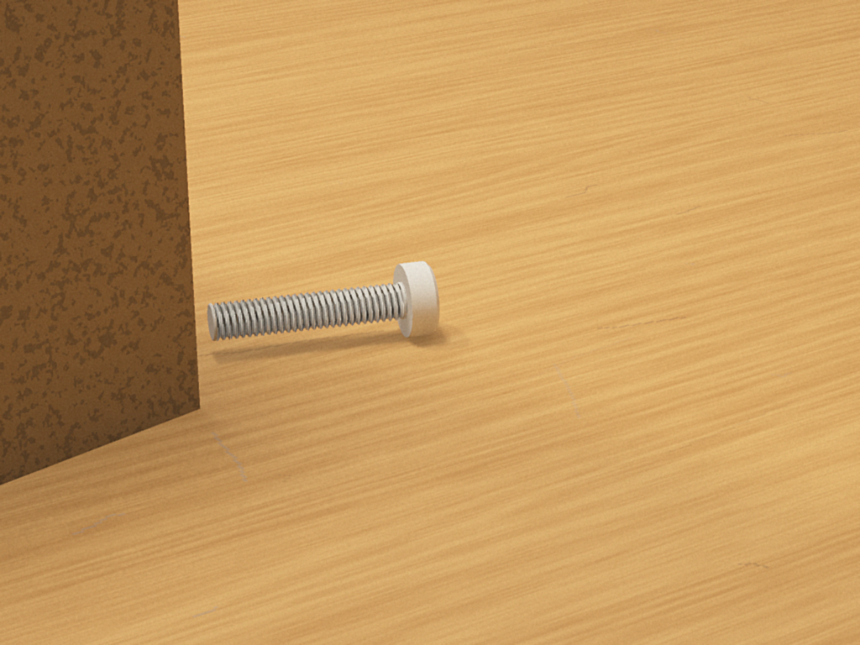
The bolt seen at (x=337, y=307) and the surface at (x=667, y=470) sit about 3.4 inches from each other.
From the camera, the surface at (x=361, y=203) is more distant than the bolt seen at (x=337, y=307) by 3.6 inches.
The distance between the lens and the surface at (x=59, y=150) is 15.7 inches.
Of the pair the surface at (x=26, y=411) and the surface at (x=187, y=68), the one farther out is the surface at (x=187, y=68).
Seen from the camera, the surface at (x=667, y=470) lies at a depth of 16.1 inches.
From the surface at (x=59, y=150) to the surface at (x=26, y=411) it is 1.9 inches.
